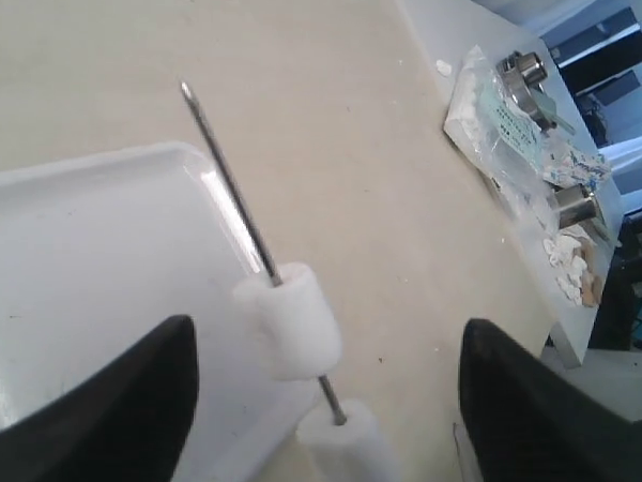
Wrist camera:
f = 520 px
Between the spot at 40,122 and the spot at 625,165, which is further from where the shot was taken? -> The spot at 625,165.
I need the actual distance from the spot at 276,224 to the spot at 625,165, not the on-screen one. Roughly is fine. -> 3398 mm.
Compare the depth of the spot at 483,88 and the spot at 559,164. Which is farther? -> The spot at 559,164.
Can you see whether the spot at 577,317 or the spot at 276,224 is farther from the camera? -> The spot at 577,317.
